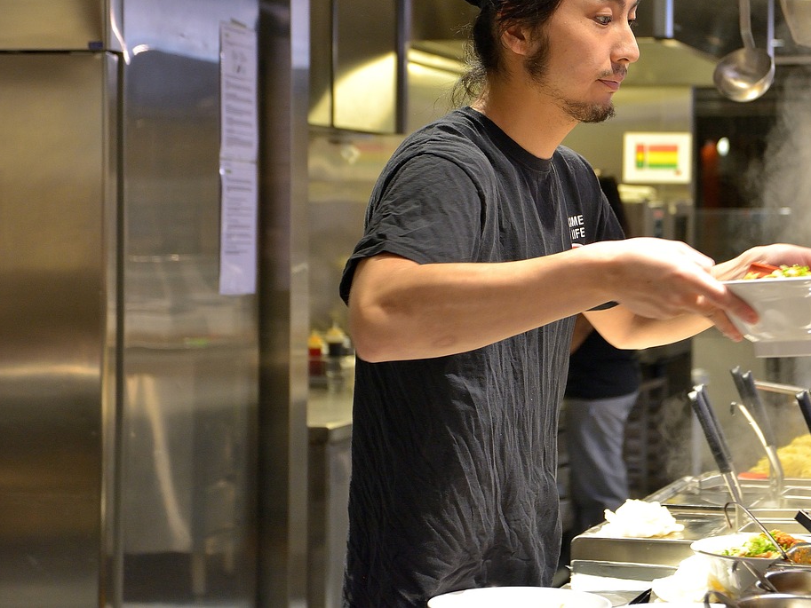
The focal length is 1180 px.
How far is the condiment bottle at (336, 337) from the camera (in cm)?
455.1
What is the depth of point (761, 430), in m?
2.572
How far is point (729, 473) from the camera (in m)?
2.164
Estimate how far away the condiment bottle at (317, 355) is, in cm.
455.5
